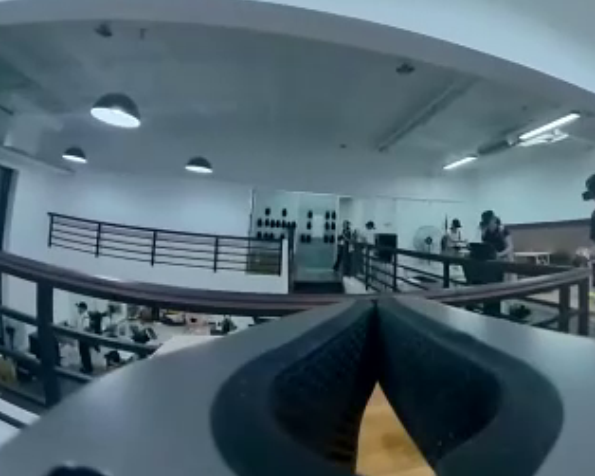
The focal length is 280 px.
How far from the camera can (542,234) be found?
4352 millimetres

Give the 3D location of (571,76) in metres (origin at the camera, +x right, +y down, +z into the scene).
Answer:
(1.638, -0.899, 1.037)

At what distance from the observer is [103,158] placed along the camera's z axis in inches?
229.68

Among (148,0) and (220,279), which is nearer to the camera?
(148,0)

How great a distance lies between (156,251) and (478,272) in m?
6.205

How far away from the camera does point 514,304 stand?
1.956 m

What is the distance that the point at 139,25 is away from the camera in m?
2.657

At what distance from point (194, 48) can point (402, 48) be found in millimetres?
3078

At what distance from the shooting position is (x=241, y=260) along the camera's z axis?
663.3cm

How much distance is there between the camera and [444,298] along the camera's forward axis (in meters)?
1.081

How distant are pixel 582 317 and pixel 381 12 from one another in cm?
195.7

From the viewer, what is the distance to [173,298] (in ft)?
3.382

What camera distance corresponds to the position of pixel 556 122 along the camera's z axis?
2.921 meters

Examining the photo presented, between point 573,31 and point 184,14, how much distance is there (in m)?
2.488

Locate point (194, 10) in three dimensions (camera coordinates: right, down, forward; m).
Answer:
(-0.518, -0.956, 1.021)

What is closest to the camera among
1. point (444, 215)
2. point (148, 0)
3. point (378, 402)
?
point (378, 402)

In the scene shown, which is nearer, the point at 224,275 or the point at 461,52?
the point at 461,52

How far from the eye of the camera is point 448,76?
3.135 m

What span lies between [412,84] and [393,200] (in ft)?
8.149

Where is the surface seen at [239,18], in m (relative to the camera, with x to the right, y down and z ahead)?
(-0.309, -0.944, 1.051)

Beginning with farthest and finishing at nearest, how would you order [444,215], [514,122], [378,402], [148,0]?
[444,215] → [514,122] → [148,0] → [378,402]

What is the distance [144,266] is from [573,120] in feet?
27.715

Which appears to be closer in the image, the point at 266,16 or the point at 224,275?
the point at 266,16
